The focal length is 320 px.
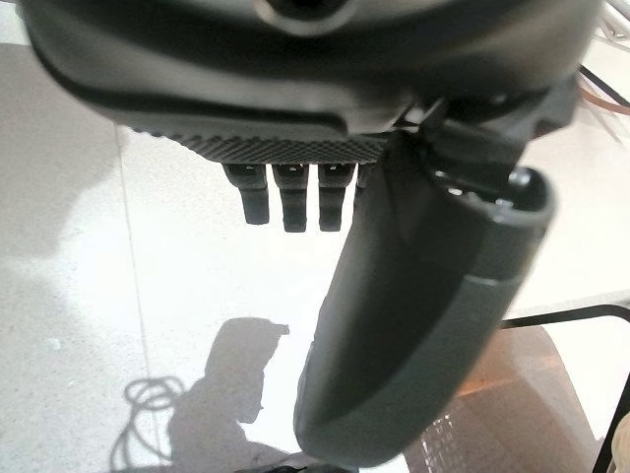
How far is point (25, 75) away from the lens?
0.741 metres

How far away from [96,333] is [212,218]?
26.8 cm

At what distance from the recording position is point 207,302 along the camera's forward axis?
21.75 inches

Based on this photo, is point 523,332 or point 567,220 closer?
point 523,332

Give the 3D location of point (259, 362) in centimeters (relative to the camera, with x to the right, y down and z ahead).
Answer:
(-10.3, 21.0, 51.8)

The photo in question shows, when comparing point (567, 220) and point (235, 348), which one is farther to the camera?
point (567, 220)

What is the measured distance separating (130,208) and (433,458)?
0.676m

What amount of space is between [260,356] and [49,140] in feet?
2.051

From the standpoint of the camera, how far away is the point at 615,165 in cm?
103.4

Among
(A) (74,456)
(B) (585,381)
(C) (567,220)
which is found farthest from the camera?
(C) (567,220)

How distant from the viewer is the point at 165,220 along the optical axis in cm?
61.9

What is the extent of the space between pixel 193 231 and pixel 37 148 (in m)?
0.370

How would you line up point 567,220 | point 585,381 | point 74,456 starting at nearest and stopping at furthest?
point 74,456 < point 585,381 < point 567,220

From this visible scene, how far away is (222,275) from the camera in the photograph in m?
0.584

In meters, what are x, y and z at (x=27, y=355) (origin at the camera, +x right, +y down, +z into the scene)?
(-0.427, 0.177, 0.459)

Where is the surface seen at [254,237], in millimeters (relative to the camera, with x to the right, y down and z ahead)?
(-137, 11, 637)

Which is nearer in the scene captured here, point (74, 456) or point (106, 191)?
point (74, 456)

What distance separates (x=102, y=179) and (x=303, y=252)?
42.7cm

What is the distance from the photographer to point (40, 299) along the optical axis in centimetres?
50.1

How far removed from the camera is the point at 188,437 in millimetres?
447

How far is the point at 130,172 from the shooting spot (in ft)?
2.165

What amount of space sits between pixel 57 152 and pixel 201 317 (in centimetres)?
47.1

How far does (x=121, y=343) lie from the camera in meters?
0.492
